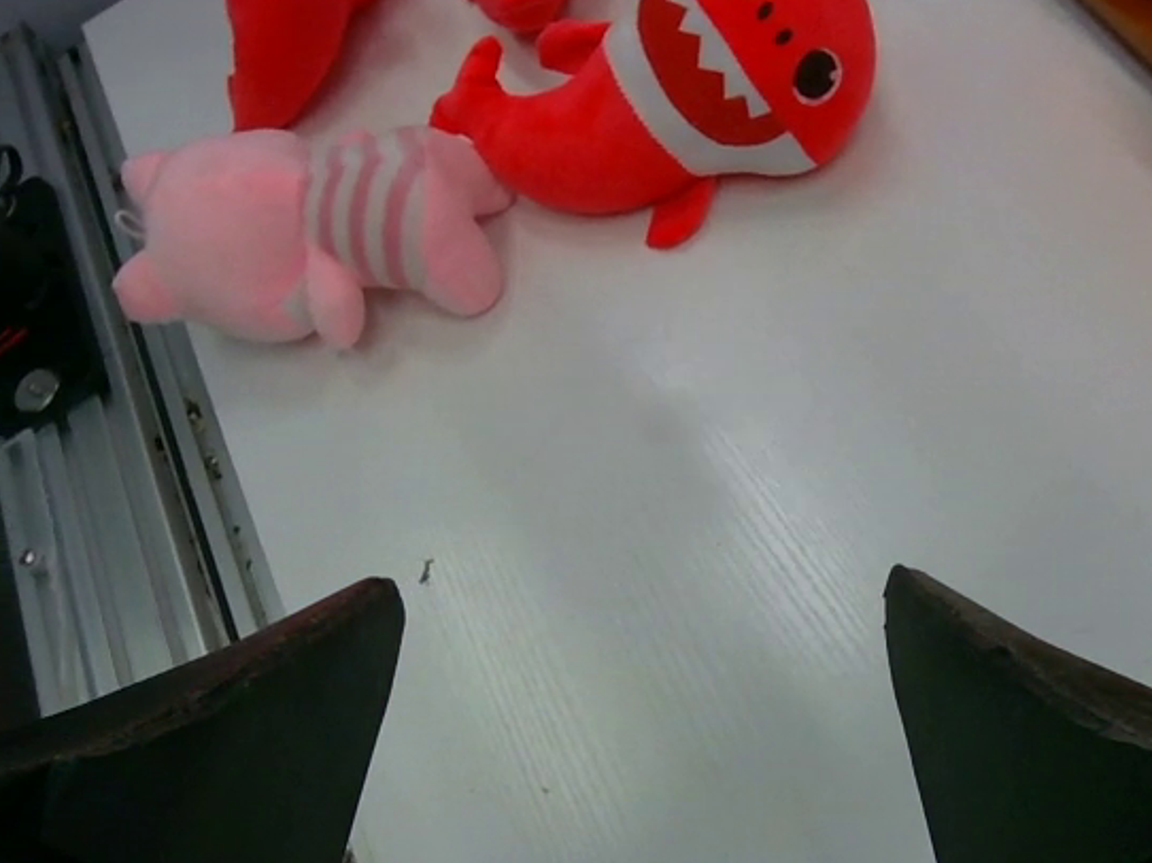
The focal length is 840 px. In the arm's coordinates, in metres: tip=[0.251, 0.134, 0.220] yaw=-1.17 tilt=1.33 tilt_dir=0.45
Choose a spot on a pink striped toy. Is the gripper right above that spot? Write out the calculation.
Pink striped toy: at (266, 228)
Spot straight below the gripper: (759, 754)
Offset right in the image ~ -0.215 m
Offset up in the image ~ 0.239 m
Image right, in the arm's axes = (cos(yaw), sin(yaw)) = (cos(-1.17), sin(-1.17)) = (0.390, -0.921)
Image up, in the arm's axes = (-sin(yaw), cos(yaw)) = (0.921, 0.390)
Move = offset right * image right + offset up * image up = -0.215 * (0.390, -0.921) + 0.239 * (0.921, 0.390) = (0.136, 0.291) m
Target = tip + move = (0.251, 0.134) + (0.136, 0.291) = (0.387, 0.425) m
Distance to move = sqrt(0.136**2 + 0.291**2) = 0.321 m
Lined up (within 0.02 m)? 0.321 >= 0.02, so no
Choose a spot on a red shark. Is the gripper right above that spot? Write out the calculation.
Red shark: at (738, 73)
Spot straight below the gripper: (759, 754)
Offset right in the image ~ 0.014 m, ignoring height (the point only appears left of the landing spot because of the viewpoint)
Offset up in the image ~ 0.275 m
Image right, in the arm's axes = (cos(yaw), sin(yaw)) = (cos(-1.17), sin(-1.17)) = (0.390, -0.921)
Image up, in the arm's axes = (-sin(yaw), cos(yaw)) = (0.921, 0.390)
Move = offset right * image right + offset up * image up = 0.014 * (0.390, -0.921) + 0.275 * (0.921, 0.390) = (0.259, 0.094) m
Target = tip + move = (0.251, 0.134) + (0.259, 0.094) = (0.510, 0.228) m
Distance to move = sqrt(0.259**2 + 0.094**2) = 0.276 m
Lined up (within 0.02 m)? 0.276 >= 0.02, so no
